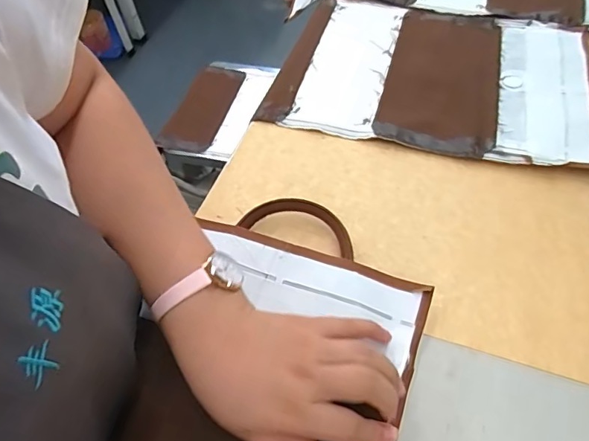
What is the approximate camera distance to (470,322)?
1.177 ft

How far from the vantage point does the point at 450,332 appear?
355mm

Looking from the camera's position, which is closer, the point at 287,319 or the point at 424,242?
the point at 287,319

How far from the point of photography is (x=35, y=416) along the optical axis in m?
0.192

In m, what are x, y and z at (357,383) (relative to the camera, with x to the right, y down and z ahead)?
(0.039, 0.101, 0.292)

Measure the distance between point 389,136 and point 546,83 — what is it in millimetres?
189

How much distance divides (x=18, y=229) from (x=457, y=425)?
28.9cm

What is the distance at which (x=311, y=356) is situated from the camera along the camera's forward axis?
0.299 meters

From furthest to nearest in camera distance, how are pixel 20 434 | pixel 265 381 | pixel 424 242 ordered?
pixel 424 242 → pixel 265 381 → pixel 20 434

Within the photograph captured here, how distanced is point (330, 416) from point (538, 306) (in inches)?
7.63

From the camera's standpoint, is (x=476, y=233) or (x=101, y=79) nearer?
(x=101, y=79)

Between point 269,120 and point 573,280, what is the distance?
1.052 feet

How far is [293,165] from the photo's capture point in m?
0.455

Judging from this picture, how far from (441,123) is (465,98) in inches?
1.91

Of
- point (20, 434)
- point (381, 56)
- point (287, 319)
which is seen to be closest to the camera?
point (20, 434)

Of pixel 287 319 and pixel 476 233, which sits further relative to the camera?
pixel 476 233

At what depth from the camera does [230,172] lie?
1.471 feet

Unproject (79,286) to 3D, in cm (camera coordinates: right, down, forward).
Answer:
(-9.7, 3.0, 21.7)

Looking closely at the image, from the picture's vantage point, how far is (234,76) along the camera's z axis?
101.8 centimetres

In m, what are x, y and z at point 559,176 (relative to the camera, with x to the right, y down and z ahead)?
(0.250, -0.042, 0.436)

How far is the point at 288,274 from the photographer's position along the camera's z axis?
37.5 centimetres

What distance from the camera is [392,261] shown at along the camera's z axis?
1.284 feet

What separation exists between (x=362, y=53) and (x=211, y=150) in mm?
413
